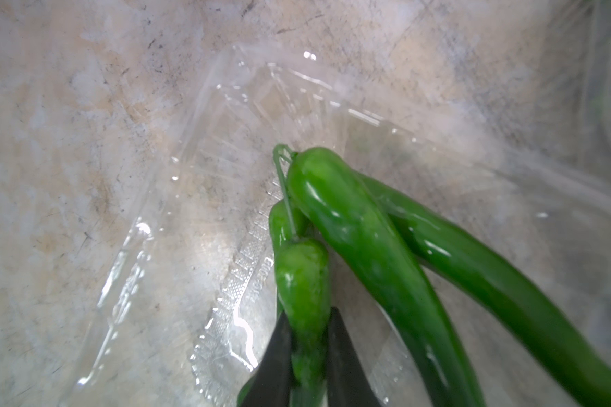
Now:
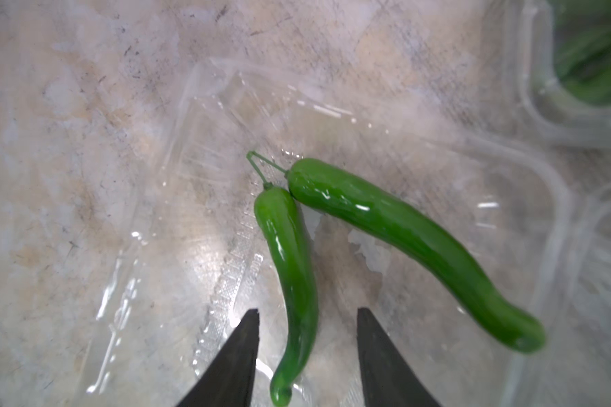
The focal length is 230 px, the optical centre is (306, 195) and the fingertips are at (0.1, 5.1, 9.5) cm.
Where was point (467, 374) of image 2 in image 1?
out of view
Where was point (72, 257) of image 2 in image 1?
[85, 248]
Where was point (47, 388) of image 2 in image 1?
[54, 373]
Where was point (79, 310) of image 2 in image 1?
[88, 301]
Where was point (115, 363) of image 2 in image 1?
[109, 356]
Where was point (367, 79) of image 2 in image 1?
[401, 88]
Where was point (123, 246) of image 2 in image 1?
[127, 239]
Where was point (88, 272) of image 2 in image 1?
[100, 266]
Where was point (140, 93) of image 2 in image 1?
[161, 88]
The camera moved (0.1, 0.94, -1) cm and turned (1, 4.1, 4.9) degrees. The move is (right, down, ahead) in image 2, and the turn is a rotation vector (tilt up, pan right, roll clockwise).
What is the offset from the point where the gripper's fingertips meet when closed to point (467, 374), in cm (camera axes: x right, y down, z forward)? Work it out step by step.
Same point in image 1: out of view, so can't triangulate
Depth ~ 11.7 cm
Right of the camera ~ 8.2 cm
Down from the camera ~ 8.5 cm
Offset = (right, down, depth) - fingertips = (8.2, 8.5, 11.7) - (0.1, 5.1, 9.5) = (8.1, 3.4, 2.2) cm
Would closing now pinch that exact spot? no
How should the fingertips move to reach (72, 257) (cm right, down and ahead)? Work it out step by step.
Same point in image 1: (85, 248)
Lens distortion: small
Corrected for the turn = (85, 248) rotated by (-1, -4.1, -4.9) degrees = (56, 277)
Disparity in y = 277 - 257 = 20 px
Pixels from centre = 277 - 195 = 82 px
Depth = (focal length * move down - pixels from centre * move ahead) / disparity = (230 * 0.94 - 82 * (-1)) / 20 = (216.2 - (-82)) / 20 = 298.2 / 20 = 14.9 cm
Right of the camera ~ -15.2 cm
Down from the camera ~ 3.8 cm
Offset = (right, down, depth) - fingertips = (-15.2, 3.8, 14.9) - (0.1, 5.1, 9.5) = (-15.3, -1.3, 5.4) cm
Would closing now pinch that exact spot? no
